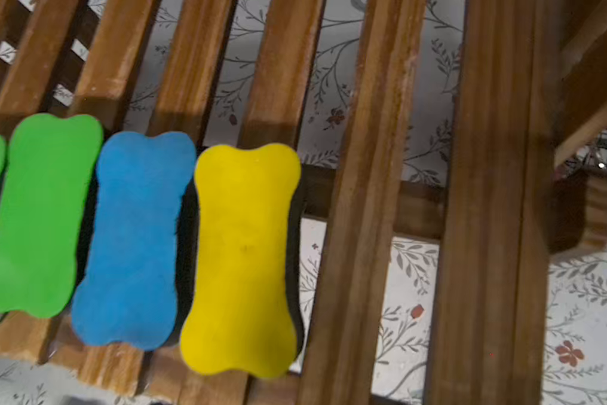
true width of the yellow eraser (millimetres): 33
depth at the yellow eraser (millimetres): 132
